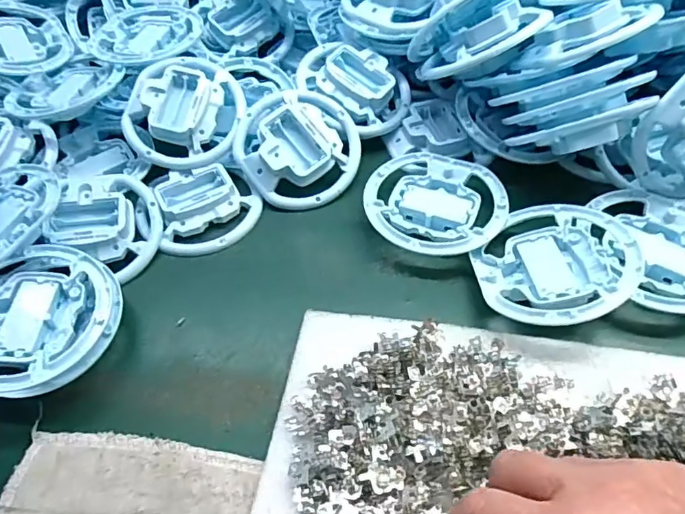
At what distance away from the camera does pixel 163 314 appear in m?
0.369

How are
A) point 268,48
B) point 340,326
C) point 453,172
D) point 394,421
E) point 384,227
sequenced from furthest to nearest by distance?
1. point 268,48
2. point 453,172
3. point 384,227
4. point 340,326
5. point 394,421

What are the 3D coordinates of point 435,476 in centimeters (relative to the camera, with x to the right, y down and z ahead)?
(4.9, 11.6, 28.1)

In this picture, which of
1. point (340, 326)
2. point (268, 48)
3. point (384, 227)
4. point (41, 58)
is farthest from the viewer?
point (268, 48)

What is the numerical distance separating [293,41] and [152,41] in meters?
0.140

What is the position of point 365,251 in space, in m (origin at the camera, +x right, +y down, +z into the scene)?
(0.017, -0.004, 0.398)

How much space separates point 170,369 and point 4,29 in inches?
15.38

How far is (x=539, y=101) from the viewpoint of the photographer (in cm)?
40.3

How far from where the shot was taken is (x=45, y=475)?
296mm

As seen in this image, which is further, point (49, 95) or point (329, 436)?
point (49, 95)

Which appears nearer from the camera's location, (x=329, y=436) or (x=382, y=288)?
(x=329, y=436)

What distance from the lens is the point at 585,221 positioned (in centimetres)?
38.4

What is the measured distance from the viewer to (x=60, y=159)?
45.2cm

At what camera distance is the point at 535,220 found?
391mm

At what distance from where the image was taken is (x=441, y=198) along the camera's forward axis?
0.418m

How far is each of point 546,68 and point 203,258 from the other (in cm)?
29.5

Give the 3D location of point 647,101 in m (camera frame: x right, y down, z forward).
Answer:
(0.212, -0.108, 0.376)

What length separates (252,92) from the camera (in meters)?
0.472

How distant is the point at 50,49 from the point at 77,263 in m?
0.265

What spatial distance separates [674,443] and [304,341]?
0.701ft

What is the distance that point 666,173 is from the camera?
16.30 inches

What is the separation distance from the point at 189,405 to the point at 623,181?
359 mm

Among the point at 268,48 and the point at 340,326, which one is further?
the point at 268,48
